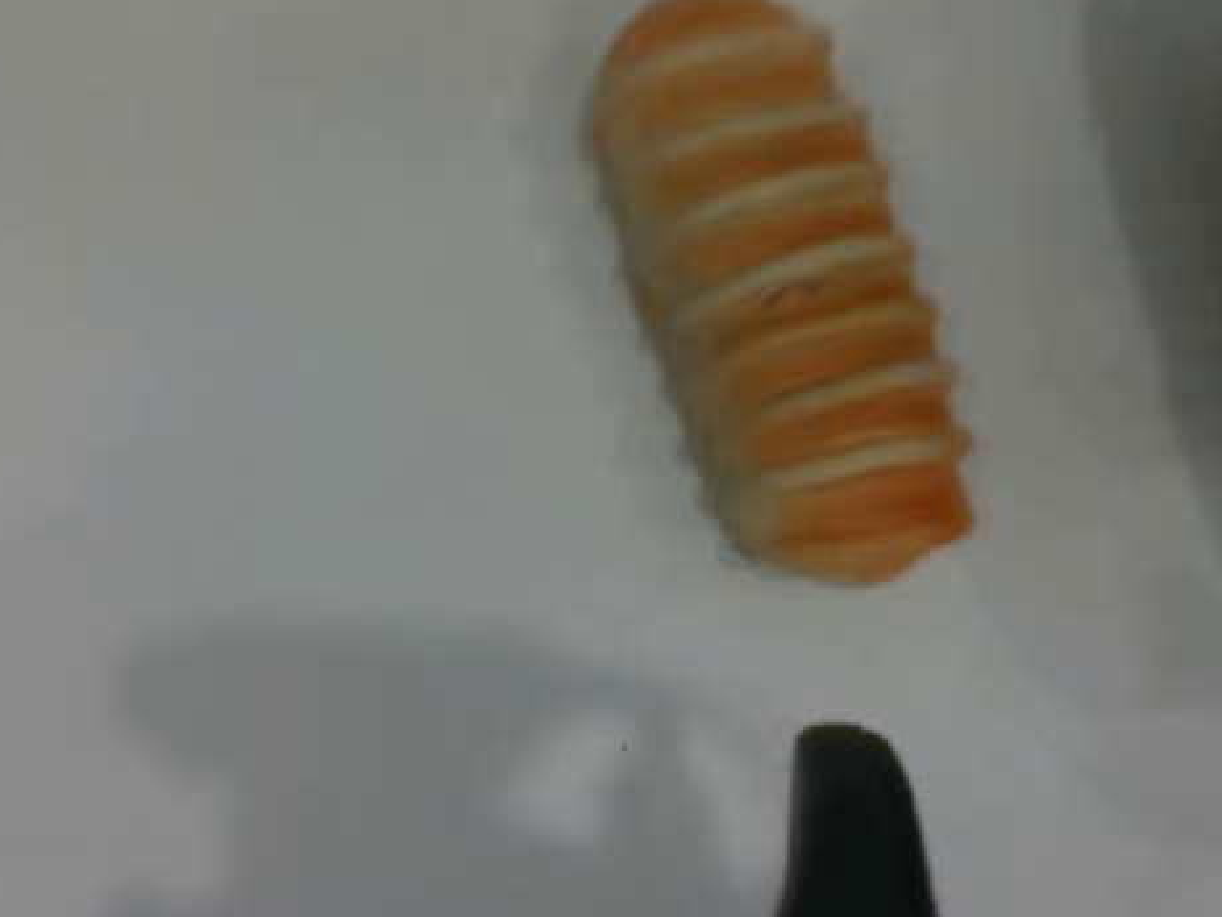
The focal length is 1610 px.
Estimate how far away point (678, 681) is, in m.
0.386
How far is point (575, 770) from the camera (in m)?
0.379
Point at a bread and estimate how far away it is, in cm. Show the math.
Pixel: (765, 251)
Endpoints: (649, 332), (907, 241)
Size in pixels = √((907 - 649)² + (332 - 241)²) = 274 px
Physical size ≈ 6.4 cm
Depth = focal length × physical size / size in pixels = 1610 × 6.4 / 274 = 37.6 cm
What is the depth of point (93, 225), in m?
0.388
